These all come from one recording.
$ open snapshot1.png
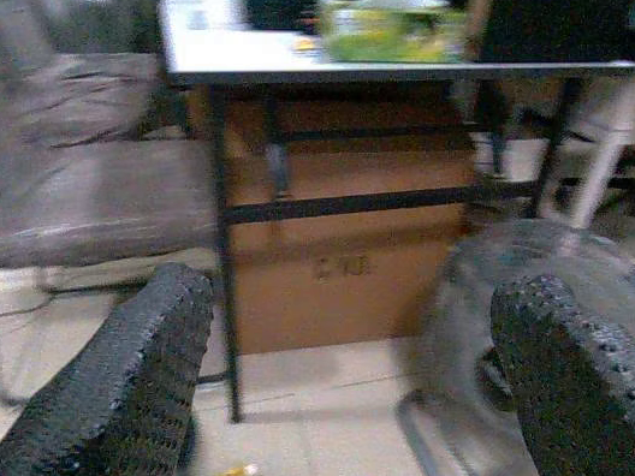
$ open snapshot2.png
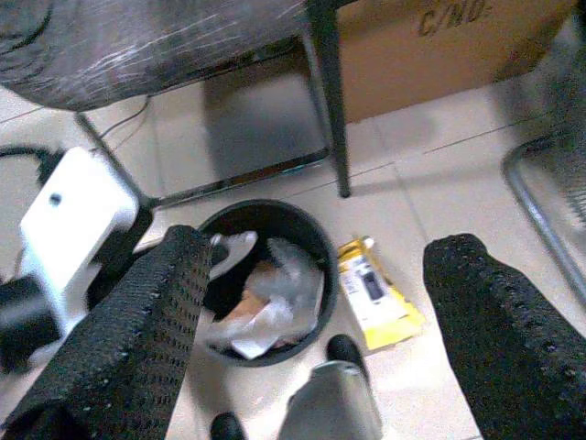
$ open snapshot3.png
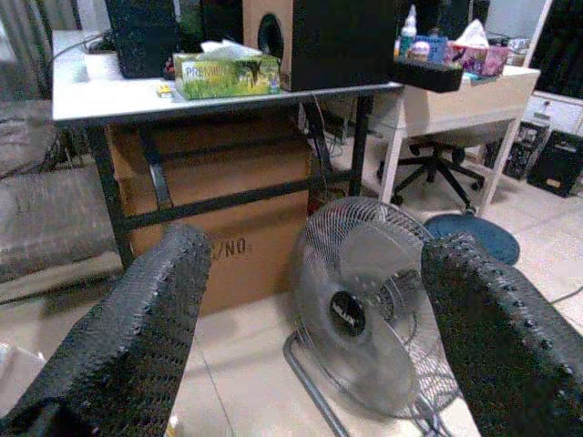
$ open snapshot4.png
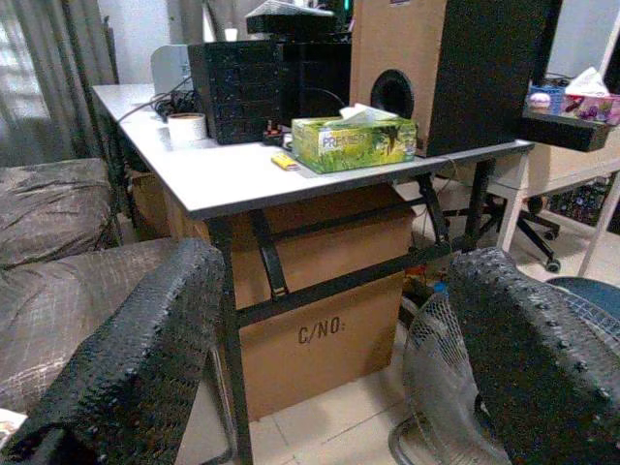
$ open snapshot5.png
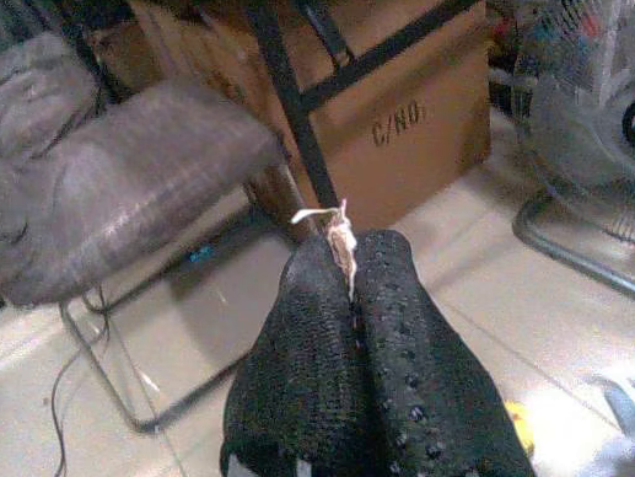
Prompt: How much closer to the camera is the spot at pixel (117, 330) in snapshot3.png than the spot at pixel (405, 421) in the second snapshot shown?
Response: 603mm

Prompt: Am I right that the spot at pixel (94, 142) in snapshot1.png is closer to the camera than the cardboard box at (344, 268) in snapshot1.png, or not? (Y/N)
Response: N

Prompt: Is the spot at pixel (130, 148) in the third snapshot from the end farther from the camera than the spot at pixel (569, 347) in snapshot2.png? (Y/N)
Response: Y

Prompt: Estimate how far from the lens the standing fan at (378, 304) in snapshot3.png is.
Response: 773mm

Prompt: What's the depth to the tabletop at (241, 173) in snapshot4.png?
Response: 648mm

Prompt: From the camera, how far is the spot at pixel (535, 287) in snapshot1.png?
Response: 91mm

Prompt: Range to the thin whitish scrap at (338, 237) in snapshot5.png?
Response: 94mm

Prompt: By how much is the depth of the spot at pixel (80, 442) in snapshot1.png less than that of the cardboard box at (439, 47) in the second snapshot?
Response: 673mm

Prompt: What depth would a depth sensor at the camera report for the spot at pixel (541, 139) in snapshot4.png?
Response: 843mm

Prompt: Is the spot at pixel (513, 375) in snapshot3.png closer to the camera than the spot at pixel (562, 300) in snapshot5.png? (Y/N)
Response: Y

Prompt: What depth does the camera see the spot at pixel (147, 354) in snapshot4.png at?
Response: 62mm

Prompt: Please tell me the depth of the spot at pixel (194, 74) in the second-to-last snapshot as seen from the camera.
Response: 911mm

